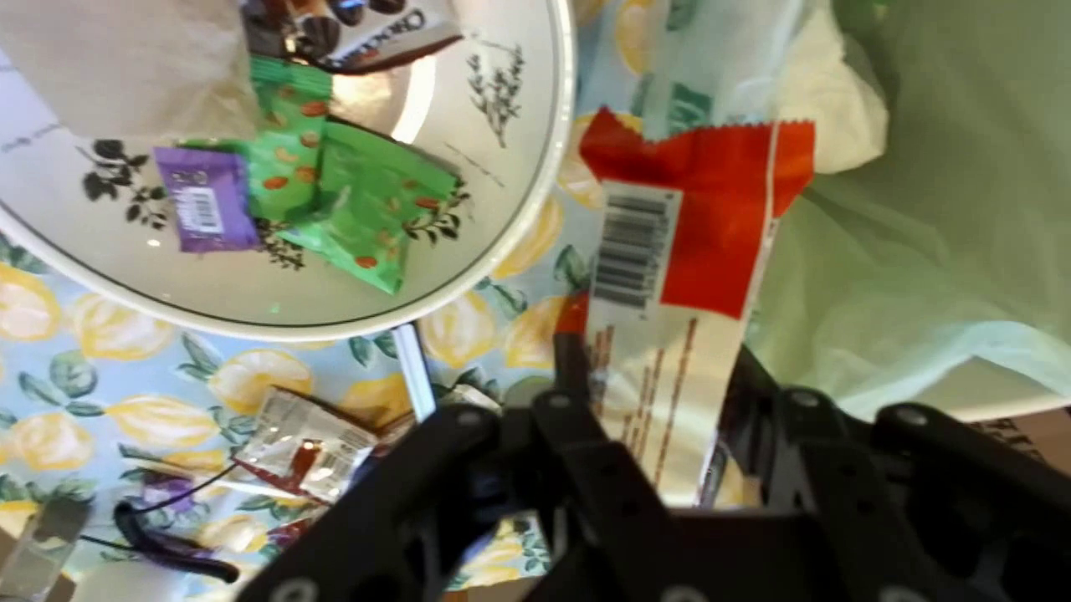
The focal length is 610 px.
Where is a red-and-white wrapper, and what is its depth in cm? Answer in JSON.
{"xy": [719, 218], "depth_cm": 13.6}
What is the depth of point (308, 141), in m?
0.37
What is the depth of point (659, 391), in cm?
15.1
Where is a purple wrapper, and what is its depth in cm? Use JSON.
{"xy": [200, 200], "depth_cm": 36.9}
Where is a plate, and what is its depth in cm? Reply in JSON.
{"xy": [101, 259], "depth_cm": 36.8}
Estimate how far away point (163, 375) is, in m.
0.51
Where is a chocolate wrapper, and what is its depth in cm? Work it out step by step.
Location: (402, 33)
Endpoints: (248, 37), (463, 37)
Apparent span = 463 − 248 = 215 px
True span ≈ 11.3 cm
Depth = focal length × true span ÷ apparent span = 610 × 11.3 ÷ 215 = 32.1 cm
